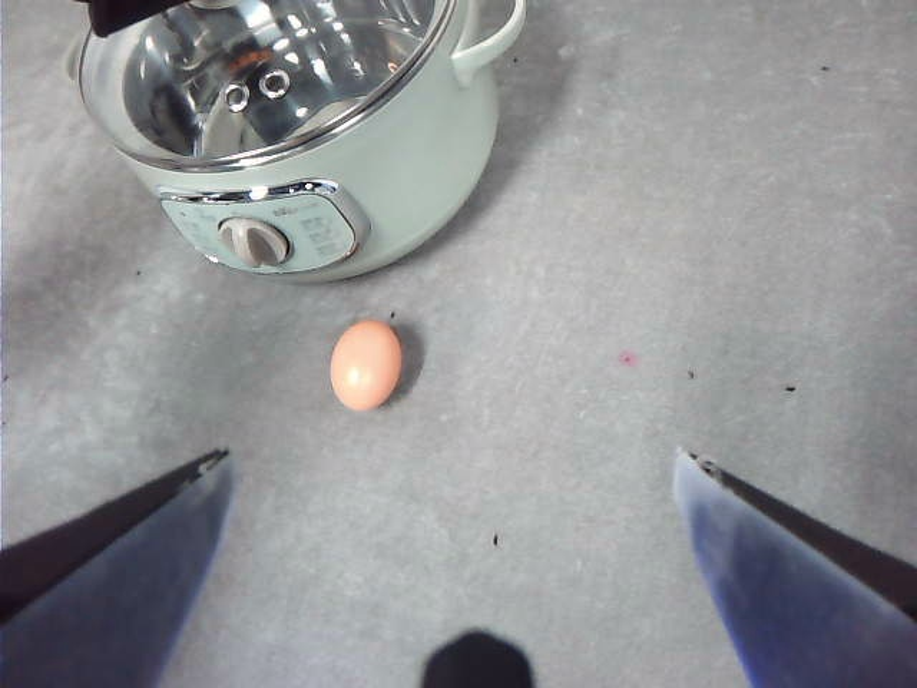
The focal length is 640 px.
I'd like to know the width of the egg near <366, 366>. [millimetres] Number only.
44
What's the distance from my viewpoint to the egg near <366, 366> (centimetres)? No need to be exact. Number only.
38
